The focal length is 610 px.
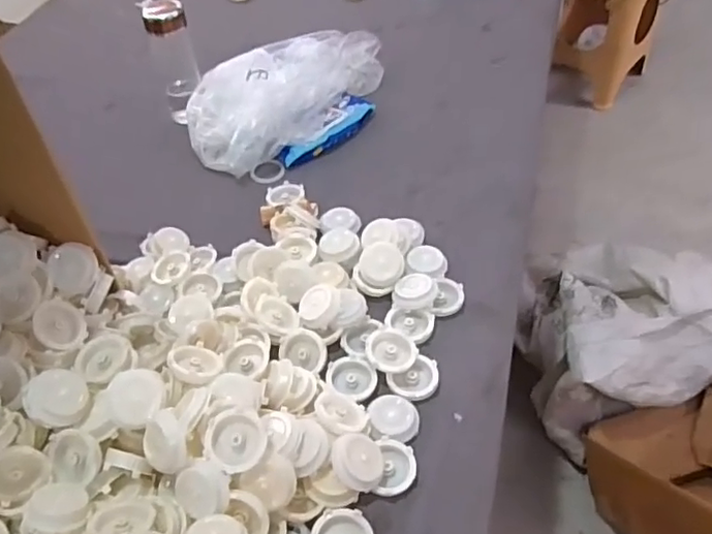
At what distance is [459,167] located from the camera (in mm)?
977

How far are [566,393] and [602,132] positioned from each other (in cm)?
133.9

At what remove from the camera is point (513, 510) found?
131.0 centimetres

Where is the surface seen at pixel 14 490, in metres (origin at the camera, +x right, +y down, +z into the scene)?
(-0.327, 0.214, 0.555)

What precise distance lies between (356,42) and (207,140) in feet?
1.239

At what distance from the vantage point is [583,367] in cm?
114.6

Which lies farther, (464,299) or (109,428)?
(464,299)

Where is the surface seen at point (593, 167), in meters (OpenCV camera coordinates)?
(0.822, -0.343, 2.181)

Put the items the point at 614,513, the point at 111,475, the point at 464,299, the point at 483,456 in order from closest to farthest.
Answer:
the point at 111,475, the point at 483,456, the point at 464,299, the point at 614,513

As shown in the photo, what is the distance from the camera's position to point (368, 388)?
2.297ft

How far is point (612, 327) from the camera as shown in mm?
1222

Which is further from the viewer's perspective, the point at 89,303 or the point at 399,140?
the point at 399,140

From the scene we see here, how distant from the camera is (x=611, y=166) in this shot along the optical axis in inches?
87.10

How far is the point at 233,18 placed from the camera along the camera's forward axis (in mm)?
1420

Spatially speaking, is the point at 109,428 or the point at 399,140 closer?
the point at 109,428

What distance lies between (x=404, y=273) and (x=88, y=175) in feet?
2.391

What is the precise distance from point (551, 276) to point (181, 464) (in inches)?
41.50

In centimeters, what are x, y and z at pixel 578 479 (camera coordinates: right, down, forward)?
(48.1, 46.4, 134.1)

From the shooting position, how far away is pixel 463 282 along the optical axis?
2.688ft

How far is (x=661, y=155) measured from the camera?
7.611 ft

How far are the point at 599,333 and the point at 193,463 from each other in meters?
0.903

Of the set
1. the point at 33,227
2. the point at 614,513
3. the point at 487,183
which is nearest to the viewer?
the point at 33,227

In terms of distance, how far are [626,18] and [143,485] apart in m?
2.260
